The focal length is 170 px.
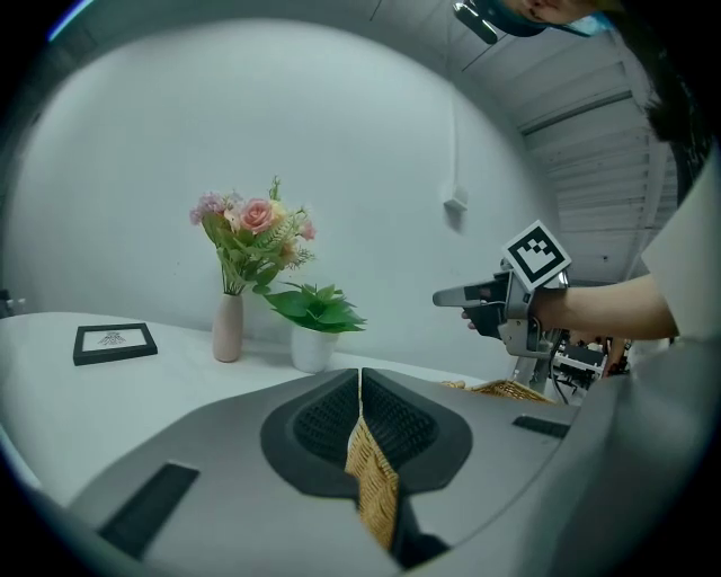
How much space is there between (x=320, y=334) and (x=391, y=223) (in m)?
0.373

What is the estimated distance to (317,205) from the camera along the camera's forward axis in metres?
0.412

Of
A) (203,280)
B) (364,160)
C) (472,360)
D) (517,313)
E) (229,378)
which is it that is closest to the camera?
(517,313)

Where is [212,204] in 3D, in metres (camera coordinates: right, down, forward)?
(-0.242, -0.136, 0.210)

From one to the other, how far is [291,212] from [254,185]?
0.799 ft

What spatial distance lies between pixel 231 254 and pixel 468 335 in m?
0.847

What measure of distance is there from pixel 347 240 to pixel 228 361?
1.286 ft

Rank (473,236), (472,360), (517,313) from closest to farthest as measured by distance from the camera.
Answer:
(517,313) < (473,236) < (472,360)

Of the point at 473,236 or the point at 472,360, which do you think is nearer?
the point at 473,236

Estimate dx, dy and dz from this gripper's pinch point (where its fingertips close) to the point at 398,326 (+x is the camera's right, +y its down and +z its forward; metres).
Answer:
(0.112, 0.069, 0.415)

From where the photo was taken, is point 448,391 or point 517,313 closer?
point 448,391

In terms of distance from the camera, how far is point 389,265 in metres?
0.497

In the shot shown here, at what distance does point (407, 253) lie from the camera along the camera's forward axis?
516 millimetres

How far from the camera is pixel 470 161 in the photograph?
607mm

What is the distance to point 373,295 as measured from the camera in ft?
1.599

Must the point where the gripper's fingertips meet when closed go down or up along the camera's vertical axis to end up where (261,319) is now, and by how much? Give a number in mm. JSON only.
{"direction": "down", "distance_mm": 27}

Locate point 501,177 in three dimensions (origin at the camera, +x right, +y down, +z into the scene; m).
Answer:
(0.822, -0.641, 0.716)

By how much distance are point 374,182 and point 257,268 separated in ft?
1.328

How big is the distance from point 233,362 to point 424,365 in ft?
1.942

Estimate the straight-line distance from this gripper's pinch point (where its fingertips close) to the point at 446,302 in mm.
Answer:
194

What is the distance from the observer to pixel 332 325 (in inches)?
11.56

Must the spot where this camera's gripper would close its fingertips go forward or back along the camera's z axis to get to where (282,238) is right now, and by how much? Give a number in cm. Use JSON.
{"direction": "forward", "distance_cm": 10.2}

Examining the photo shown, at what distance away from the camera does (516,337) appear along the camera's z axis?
165 mm

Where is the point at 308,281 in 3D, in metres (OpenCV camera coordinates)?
(-0.133, -0.017, 0.424)

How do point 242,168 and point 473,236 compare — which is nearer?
point 242,168

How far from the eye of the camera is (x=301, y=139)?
14.74 inches

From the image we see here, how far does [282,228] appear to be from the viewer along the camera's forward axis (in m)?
0.201
